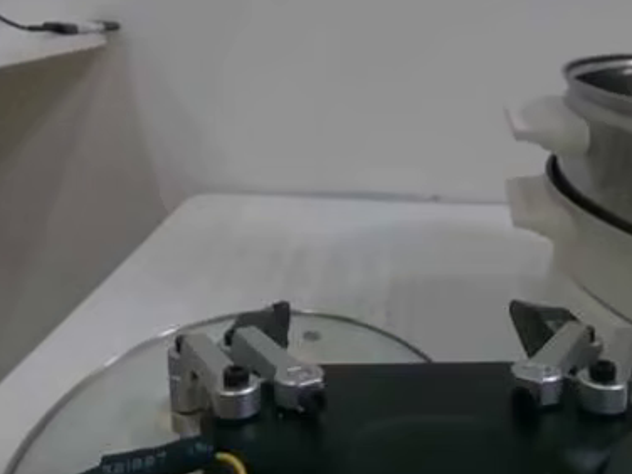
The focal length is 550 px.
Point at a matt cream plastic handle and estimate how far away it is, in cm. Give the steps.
Position in the image: (545, 123)
Opposite edges: (510, 126), (587, 126)
Size in the image = 587 - 510 = 77 px
Actual size: about 4.6 cm
Depth = focal length * actual size / size in the image = 550 * 4.6 / 77 = 32.9 cm
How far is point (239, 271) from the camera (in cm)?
55.3
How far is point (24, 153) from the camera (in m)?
0.753
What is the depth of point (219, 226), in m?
0.650
